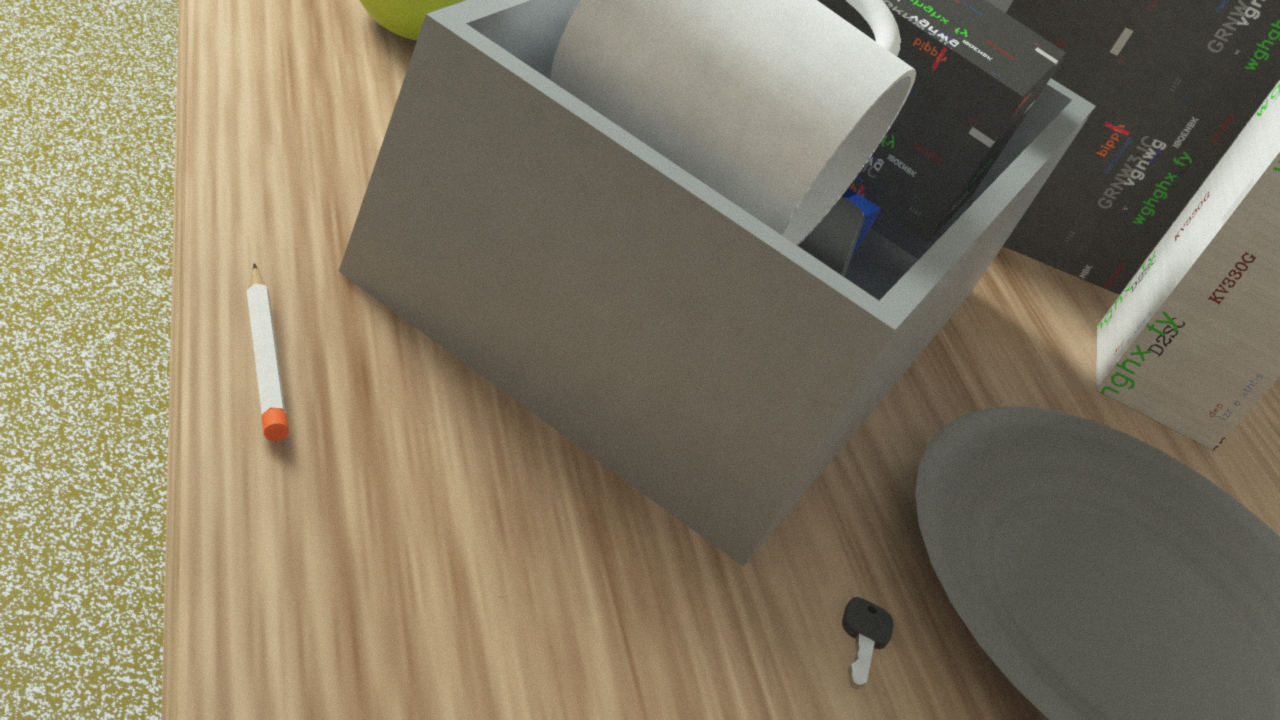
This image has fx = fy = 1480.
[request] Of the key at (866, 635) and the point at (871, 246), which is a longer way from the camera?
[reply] The point at (871, 246).
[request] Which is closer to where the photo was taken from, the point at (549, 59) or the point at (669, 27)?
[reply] The point at (669, 27).
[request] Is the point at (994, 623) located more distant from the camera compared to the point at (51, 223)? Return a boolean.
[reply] False
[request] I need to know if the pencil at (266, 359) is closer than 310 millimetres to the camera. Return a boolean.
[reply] False
